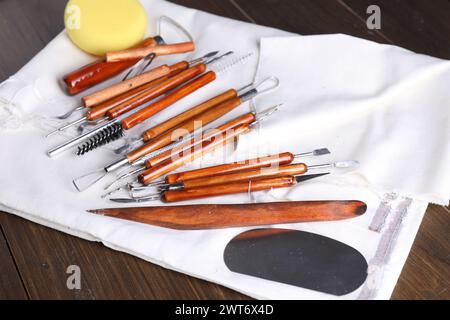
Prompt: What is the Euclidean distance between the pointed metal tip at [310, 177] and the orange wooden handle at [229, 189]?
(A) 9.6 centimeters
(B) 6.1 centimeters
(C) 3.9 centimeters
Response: B

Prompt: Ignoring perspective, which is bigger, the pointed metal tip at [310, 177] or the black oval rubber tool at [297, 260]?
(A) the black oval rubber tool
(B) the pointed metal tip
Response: A

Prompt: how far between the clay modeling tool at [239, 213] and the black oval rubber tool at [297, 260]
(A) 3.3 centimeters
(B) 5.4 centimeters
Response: B

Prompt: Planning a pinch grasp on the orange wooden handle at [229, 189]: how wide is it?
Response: 0.7 centimeters

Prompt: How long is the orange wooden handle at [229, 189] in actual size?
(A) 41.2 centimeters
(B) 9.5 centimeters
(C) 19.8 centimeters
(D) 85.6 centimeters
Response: B

